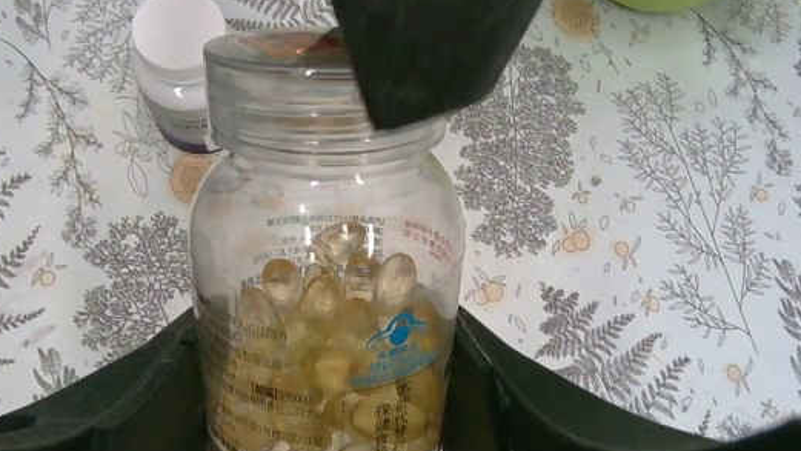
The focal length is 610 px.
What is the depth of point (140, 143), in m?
0.326
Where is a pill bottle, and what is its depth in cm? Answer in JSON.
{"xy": [328, 223], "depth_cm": 9.0}
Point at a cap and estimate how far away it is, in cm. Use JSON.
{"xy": [177, 19], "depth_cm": 25.0}
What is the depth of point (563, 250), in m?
0.333
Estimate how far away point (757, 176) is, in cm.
35.4
